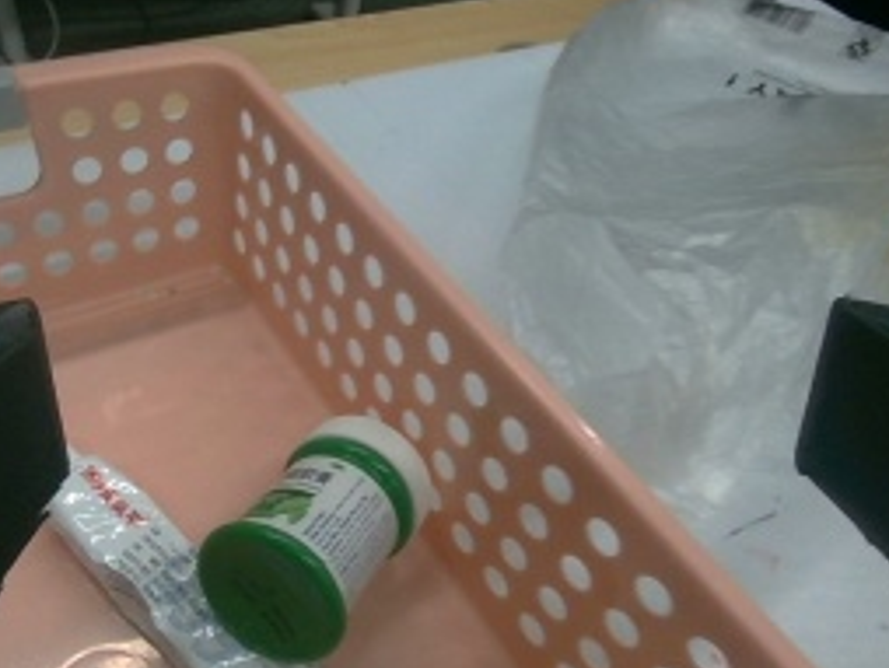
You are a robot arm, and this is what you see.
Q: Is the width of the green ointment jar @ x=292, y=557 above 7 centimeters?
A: No.
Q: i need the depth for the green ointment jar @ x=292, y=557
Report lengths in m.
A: 0.167 meters.
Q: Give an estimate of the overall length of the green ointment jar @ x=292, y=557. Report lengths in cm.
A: 6.3 centimeters.
